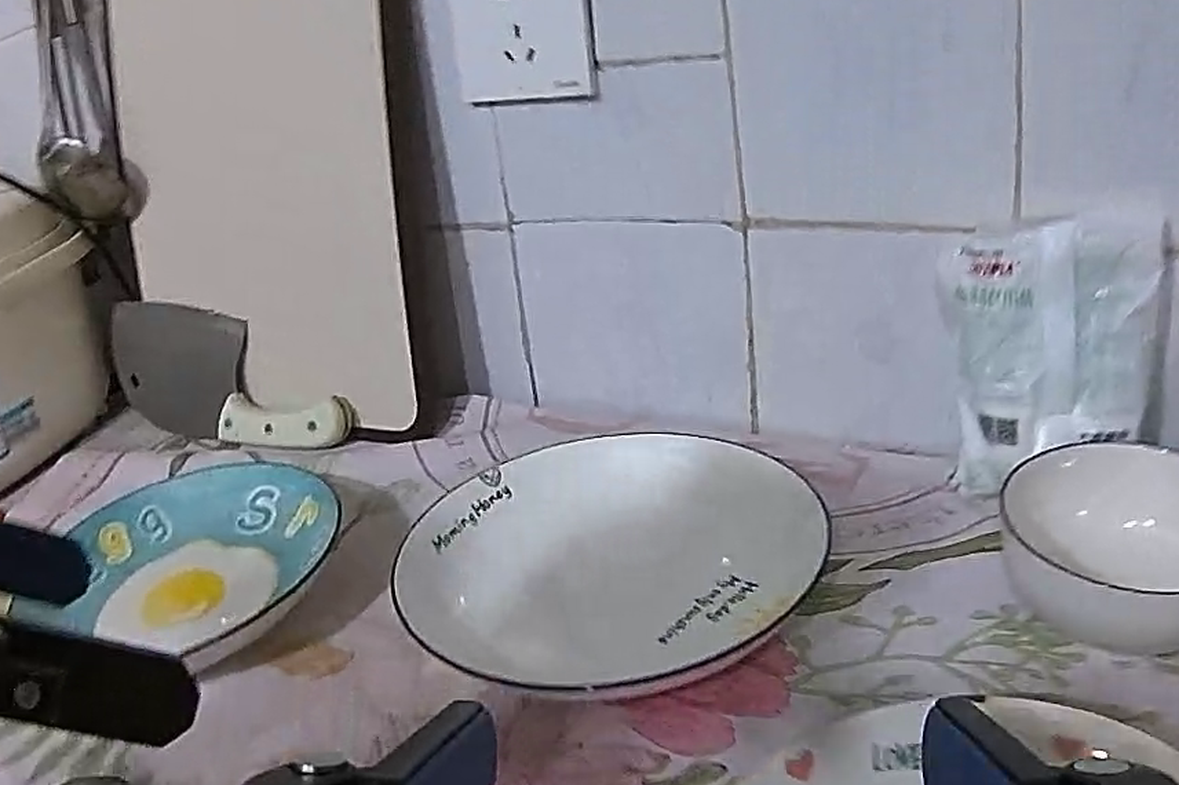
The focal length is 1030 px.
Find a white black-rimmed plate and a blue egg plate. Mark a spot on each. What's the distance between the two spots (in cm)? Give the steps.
White black-rimmed plate: pixel (612, 563), depth ≈ 49.4 cm
Blue egg plate: pixel (212, 563), depth ≈ 52.8 cm
Gap across the image ≈ 23.1 cm
Depth gap = 52.8 − 49.4 = 3.4 cm
Distance = √(gap across the image² + depth gap²) = √(23.1² + 3.4²) = 23.3 cm
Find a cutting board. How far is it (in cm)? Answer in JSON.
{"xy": [267, 157], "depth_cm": 59.5}
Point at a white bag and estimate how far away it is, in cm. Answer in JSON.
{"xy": [1052, 350], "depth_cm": 48.5}
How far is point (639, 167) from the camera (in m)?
0.558
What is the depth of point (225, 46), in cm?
57.2
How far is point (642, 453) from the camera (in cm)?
53.9
